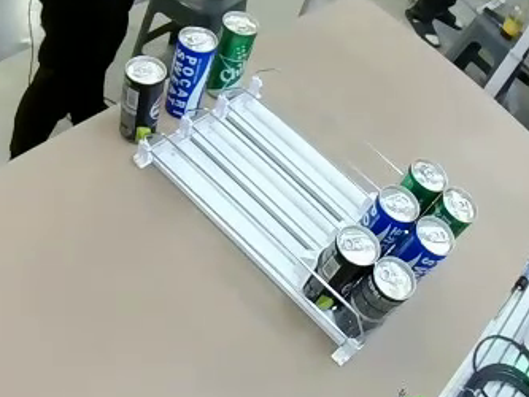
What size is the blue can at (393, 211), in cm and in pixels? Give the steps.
True size ≈ 6.3 cm
Opposite edges: (375, 233), (411, 192)
Size in pixels = √((411 - 375)² + (233 - 192)²) = 55 px
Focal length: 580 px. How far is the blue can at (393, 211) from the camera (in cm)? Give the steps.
Depth = focal length · true size / size in pixels = 580 · 6.3 / 55 = 66.4 cm
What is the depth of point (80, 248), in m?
0.680
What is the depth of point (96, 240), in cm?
69.0
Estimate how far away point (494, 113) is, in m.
1.005
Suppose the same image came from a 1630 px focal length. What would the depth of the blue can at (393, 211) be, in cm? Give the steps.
Depth = focal length · true size / size in pixels = 1630 · 6.3 / 55 = 186.7 cm
